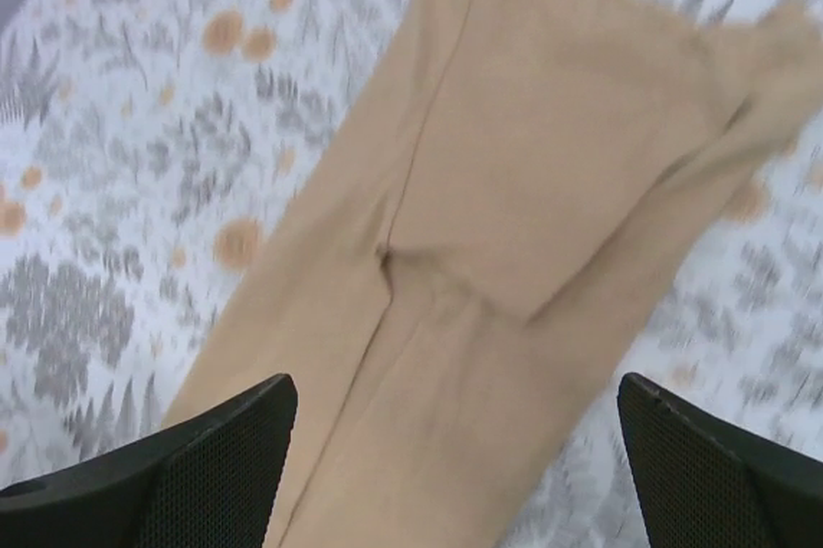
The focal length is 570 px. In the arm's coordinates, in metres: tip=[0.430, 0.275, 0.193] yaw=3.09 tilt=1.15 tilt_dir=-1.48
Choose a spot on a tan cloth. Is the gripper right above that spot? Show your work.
Tan cloth: pixel (544, 138)
Where the gripper would land: (552, 425)
Offset right in the image ~ 0.002 m
Offset up in the image ~ 0.170 m
Image right, in the arm's axes = (cos(yaw), sin(yaw)) = (cos(3.09), sin(3.09)) = (-0.999, 0.052)
Image up, in the arm's axes = (-sin(yaw), cos(yaw)) = (-0.052, -0.999)
Move = offset right * image right + offset up * image up = 0.002 * (-0.999, 0.052) + 0.170 * (-0.052, -0.999) = (-0.011, -0.170) m
New position = tip + move = (0.430, 0.275) + (-0.011, -0.170) = (0.419, 0.105) m
Distance to move = sqrt((-0.011)**2 + (-0.170)**2) = 0.170 m
Lined up (within 0.02 m)? 0.170 >= 0.02, so no
